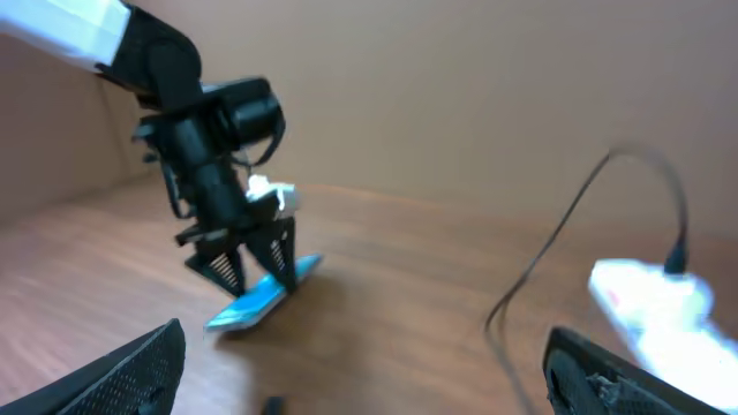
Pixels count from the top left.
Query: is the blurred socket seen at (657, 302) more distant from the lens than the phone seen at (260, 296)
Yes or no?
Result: No
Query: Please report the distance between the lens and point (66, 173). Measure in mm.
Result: Approximately 820 mm
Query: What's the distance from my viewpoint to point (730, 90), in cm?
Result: Approximately 42.9 cm
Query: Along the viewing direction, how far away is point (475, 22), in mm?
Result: Approximately 529 mm
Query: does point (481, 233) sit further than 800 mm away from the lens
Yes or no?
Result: No
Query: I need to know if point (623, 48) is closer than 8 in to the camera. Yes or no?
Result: No
